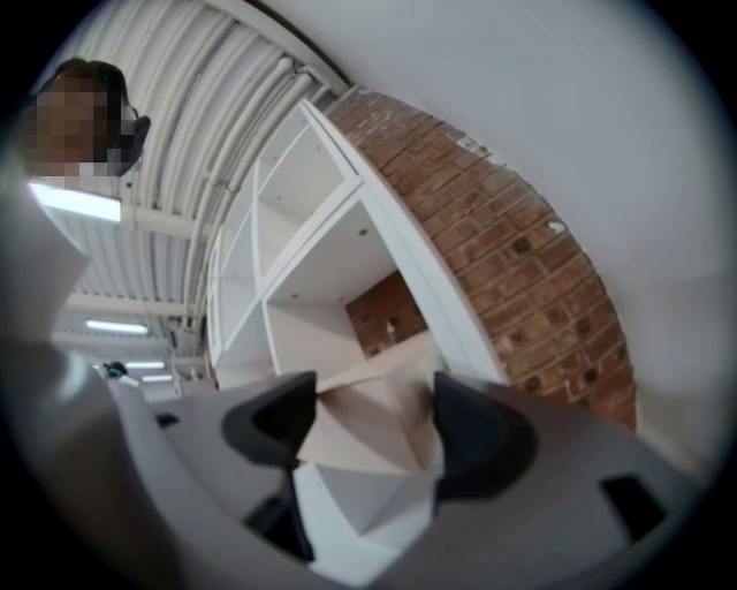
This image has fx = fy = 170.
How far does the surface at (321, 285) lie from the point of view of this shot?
That's 32.1 centimeters.
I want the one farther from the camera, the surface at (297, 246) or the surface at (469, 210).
Probably the surface at (469, 210).
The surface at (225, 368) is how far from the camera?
About 63.8 centimeters from the camera.
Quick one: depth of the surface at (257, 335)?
That's 46.5 centimeters.
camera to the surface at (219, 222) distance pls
115.2 centimeters from the camera.
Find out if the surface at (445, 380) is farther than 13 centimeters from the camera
nope
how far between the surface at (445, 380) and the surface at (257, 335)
My estimate is 55.5 centimeters.
